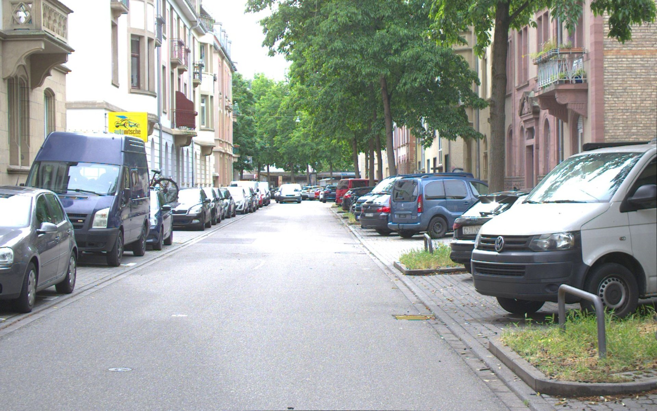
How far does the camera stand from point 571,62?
37.4 m

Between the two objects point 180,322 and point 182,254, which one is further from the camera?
point 182,254

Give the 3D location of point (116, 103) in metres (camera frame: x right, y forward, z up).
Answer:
(-7.03, 39.24, 3.26)

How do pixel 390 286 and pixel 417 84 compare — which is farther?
pixel 417 84

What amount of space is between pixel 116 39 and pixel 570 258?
30098 millimetres

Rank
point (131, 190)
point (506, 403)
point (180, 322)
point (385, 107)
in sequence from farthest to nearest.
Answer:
point (385, 107), point (131, 190), point (180, 322), point (506, 403)

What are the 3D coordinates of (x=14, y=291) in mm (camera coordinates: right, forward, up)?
(-3541, 13319, -1019)

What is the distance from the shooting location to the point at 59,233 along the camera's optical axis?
14.5 meters

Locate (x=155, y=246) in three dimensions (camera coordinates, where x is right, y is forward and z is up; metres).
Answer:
(-4.19, 28.73, -1.09)

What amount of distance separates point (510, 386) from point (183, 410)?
2.72 m

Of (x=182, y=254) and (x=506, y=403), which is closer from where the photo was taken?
(x=506, y=403)

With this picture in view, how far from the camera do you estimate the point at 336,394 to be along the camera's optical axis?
8.76 m

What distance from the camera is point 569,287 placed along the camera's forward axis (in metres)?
12.1

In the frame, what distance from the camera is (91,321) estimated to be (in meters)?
13.1

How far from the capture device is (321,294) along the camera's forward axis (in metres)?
16.9

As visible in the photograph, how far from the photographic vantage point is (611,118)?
33546 mm

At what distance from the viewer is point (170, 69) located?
53720 millimetres

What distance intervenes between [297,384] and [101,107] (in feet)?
102

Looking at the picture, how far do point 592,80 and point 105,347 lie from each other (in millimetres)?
26077

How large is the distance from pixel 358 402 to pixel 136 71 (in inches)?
1454

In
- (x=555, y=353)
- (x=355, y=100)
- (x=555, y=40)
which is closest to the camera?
(x=555, y=353)

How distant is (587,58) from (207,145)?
38.5 metres

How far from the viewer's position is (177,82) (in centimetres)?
5698
